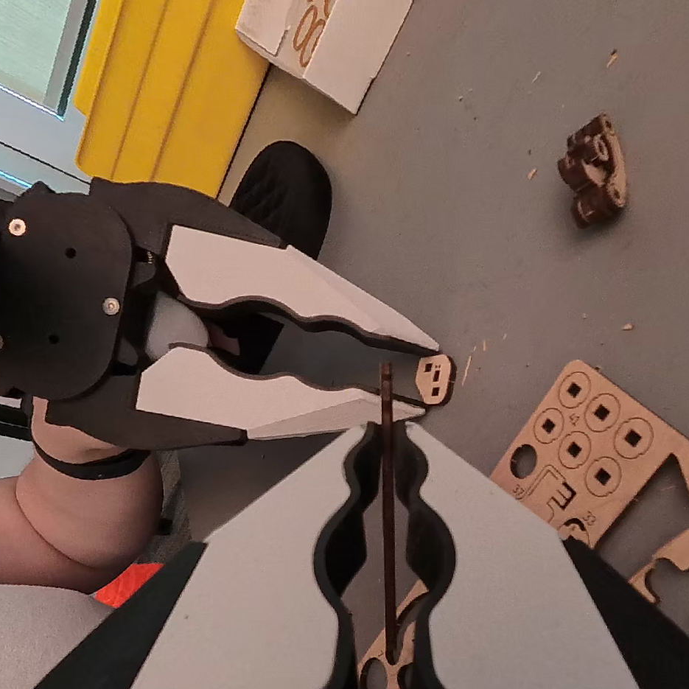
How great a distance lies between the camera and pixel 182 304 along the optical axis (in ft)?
0.79

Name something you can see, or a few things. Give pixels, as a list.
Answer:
- flat wooden strip [387,505]

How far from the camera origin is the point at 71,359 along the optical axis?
219 millimetres

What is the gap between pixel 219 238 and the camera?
227 millimetres

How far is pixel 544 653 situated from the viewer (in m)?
0.07

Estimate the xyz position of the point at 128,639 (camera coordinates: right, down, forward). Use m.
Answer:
(-0.029, 0.039, 0.074)

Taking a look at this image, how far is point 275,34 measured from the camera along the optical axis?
498mm

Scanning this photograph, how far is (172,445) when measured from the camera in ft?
0.70

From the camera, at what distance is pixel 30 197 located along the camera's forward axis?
0.23 metres

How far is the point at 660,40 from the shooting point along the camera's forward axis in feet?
0.62

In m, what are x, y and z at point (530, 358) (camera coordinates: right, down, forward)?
(0.059, 0.006, 0.186)
